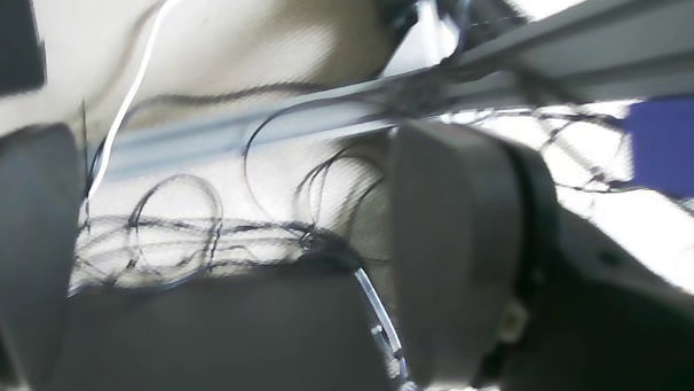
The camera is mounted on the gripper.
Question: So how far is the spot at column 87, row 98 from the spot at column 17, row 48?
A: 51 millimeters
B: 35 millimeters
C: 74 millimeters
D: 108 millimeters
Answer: C

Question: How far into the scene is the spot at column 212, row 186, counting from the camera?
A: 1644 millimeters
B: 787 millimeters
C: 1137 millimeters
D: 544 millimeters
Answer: D

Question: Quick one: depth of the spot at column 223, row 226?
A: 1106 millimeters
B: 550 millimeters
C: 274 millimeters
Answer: B

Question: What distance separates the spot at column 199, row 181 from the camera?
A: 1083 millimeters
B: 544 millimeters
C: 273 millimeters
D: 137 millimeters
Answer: B

